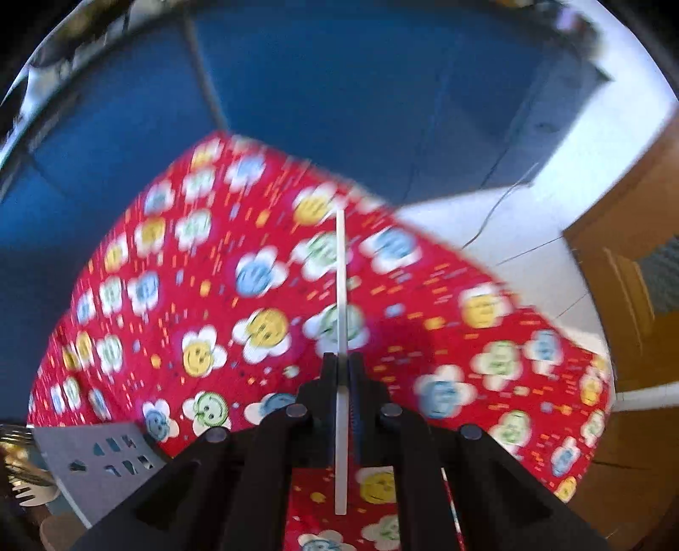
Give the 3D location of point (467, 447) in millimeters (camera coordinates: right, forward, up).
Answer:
(38, 60, -45)

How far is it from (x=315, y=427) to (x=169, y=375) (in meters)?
0.16

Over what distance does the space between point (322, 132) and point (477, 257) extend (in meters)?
0.71

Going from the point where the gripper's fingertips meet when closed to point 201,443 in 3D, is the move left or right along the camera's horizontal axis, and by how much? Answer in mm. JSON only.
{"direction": "left", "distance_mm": 43}

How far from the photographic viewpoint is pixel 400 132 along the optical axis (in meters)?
0.53

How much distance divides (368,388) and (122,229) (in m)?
0.31

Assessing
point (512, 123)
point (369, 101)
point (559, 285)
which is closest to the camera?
point (369, 101)

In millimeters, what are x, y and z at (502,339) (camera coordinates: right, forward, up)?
(127, 174, -36)

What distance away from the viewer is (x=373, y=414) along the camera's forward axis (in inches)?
3.14

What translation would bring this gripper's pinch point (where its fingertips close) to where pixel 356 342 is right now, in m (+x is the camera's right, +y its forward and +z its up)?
(0.010, 0.049, 0.003)

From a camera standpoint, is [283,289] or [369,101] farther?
[369,101]

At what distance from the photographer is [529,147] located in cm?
68.1

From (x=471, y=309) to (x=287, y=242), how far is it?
0.15 m

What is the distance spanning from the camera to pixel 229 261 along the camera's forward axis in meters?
0.20

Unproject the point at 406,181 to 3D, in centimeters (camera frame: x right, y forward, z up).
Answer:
(20.8, 74.5, 35.5)

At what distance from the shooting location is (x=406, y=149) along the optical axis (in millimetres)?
603

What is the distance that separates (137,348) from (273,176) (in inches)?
8.13

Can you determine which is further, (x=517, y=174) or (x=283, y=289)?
(x=517, y=174)

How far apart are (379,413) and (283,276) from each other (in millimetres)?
140

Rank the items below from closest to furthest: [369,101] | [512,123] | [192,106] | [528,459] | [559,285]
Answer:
[528,459], [192,106], [369,101], [512,123], [559,285]

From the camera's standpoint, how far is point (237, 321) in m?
0.18

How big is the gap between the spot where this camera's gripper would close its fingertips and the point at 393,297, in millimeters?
78

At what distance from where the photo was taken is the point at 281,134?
0.45 m

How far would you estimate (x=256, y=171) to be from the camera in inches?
9.04

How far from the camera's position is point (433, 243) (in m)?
0.20

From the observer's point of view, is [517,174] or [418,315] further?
[517,174]

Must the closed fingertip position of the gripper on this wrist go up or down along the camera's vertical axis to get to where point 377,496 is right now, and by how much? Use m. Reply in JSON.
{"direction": "down", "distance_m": 0.106}
